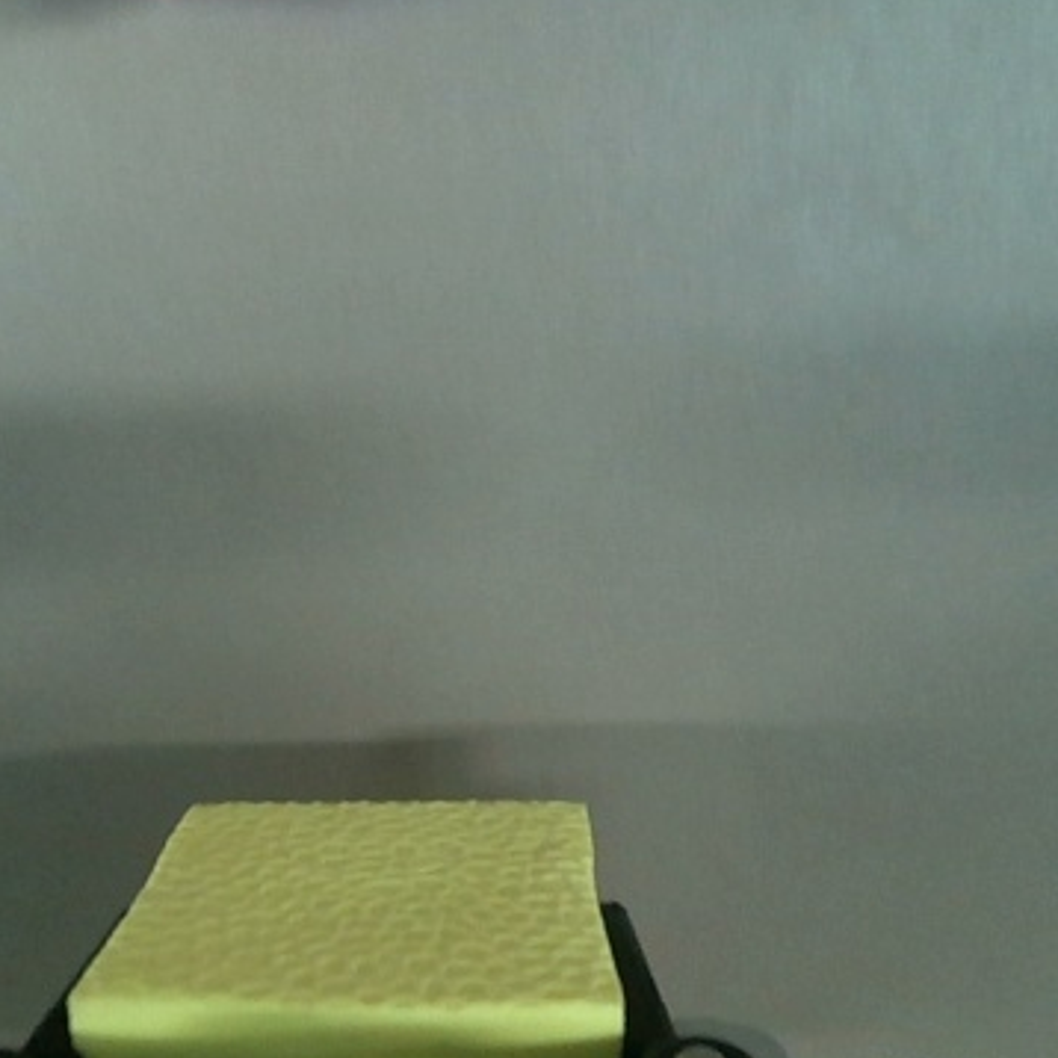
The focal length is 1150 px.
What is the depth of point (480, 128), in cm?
19.9
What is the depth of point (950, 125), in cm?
19.9
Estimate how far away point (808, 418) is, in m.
0.21
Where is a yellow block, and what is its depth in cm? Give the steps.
Pixel: (347, 1015)
Endpoints: (72, 1019), (622, 1019)
Apparent size = 622 - 72 = 550 px
True size ≈ 5.5 cm
Distance from the camera = focal length * true size / apparent size = 1150 * 5.5 / 550 = 11.5 cm
